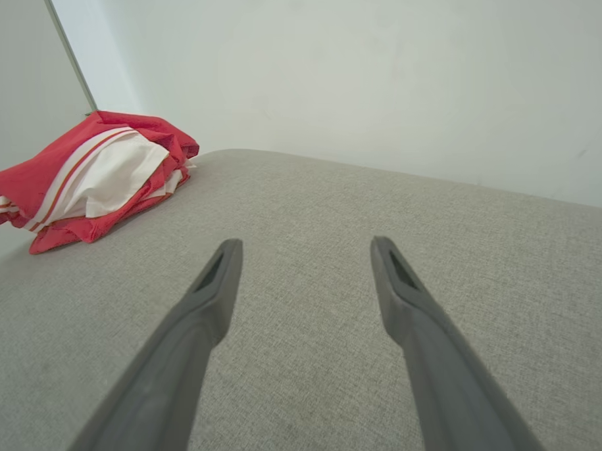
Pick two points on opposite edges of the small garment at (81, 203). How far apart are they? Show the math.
Actual size ≈ 12.1 cm
Edge pixels: (48, 146), (100, 236)
Size in the image = √((100 - 48)² + (236 - 146)²) = 104 px
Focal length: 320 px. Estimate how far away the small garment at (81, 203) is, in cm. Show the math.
Depth = focal length × actual size / size in the image = 320 × 12.1 / 104 = 37.2 cm
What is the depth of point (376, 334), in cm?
20.4
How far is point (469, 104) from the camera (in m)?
0.478
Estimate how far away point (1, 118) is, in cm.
79.0
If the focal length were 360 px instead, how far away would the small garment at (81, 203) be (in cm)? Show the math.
Depth = focal length × actual size / size in the image = 360 × 12.1 / 104 = 41.9 cm
